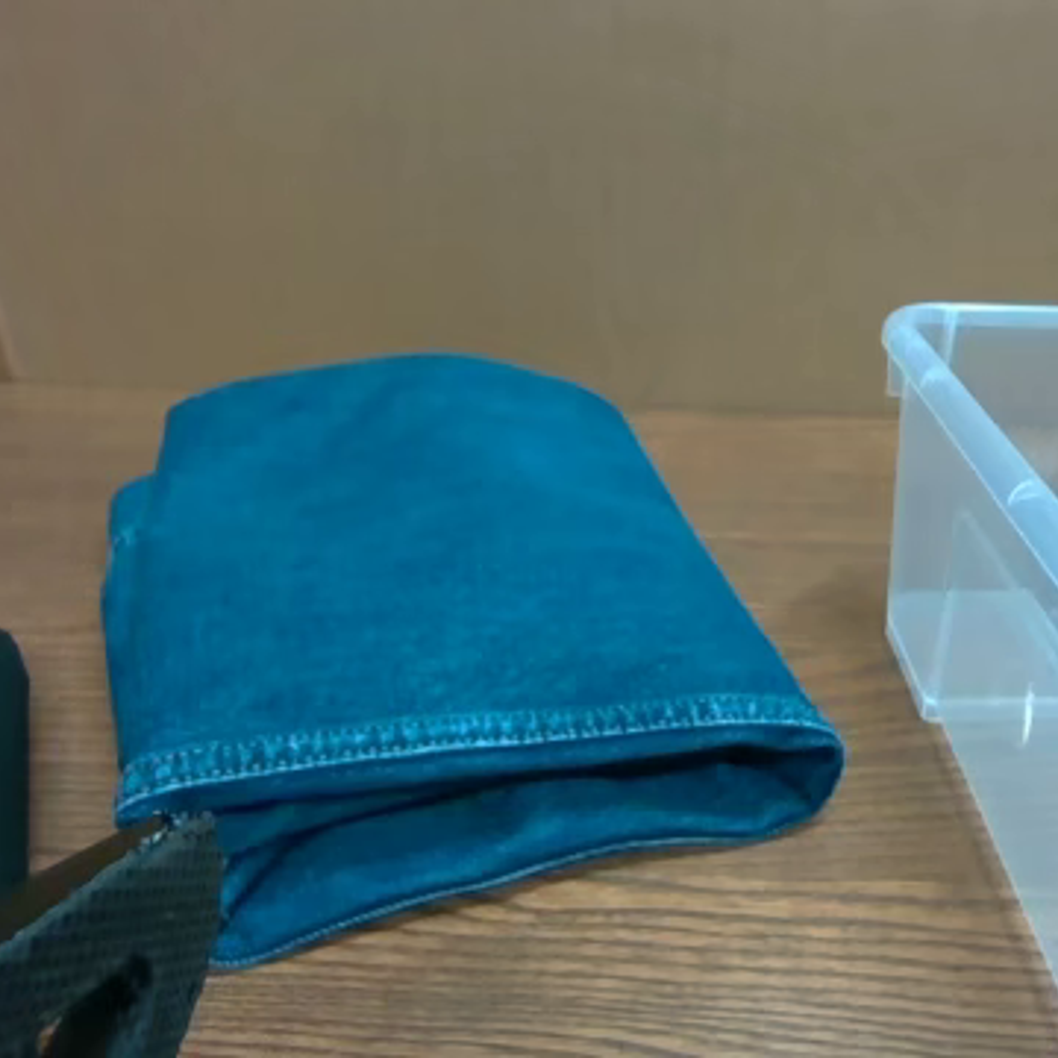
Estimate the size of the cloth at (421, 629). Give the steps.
True size ≈ 20.5 cm
Opposite edges: (115, 704), (708, 559)
Size in pixels = √((708 - 115)² + (704 - 559)²) = 610 px
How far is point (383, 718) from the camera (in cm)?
27.2
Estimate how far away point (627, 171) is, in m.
0.553
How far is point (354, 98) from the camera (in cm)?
53.2
